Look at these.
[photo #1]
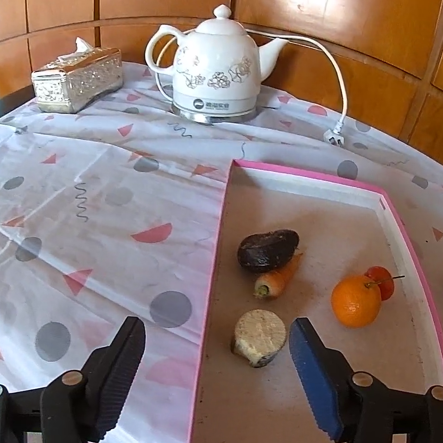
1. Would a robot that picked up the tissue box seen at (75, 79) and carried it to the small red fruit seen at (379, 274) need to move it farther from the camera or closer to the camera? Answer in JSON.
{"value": "closer"}
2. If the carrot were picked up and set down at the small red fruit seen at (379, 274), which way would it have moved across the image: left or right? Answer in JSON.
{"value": "right"}
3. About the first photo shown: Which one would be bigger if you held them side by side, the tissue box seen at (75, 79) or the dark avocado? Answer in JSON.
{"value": "tissue box"}
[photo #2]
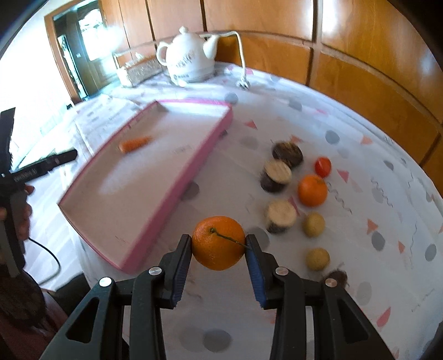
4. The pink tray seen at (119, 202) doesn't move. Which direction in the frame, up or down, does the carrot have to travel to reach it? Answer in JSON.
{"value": "down"}
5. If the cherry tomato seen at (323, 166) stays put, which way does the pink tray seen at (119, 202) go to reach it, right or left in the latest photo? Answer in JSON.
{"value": "right"}
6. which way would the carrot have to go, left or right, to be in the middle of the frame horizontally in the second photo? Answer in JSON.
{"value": "right"}
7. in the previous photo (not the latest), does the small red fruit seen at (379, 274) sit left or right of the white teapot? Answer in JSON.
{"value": "right"}
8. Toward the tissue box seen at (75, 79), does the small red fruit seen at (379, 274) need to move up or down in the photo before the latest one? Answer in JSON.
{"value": "up"}
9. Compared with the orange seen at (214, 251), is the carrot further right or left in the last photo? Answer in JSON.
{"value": "left"}
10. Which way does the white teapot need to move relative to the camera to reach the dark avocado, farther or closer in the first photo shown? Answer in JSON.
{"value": "closer"}
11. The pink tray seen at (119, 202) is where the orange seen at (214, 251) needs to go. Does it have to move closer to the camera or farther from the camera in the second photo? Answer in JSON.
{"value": "farther"}
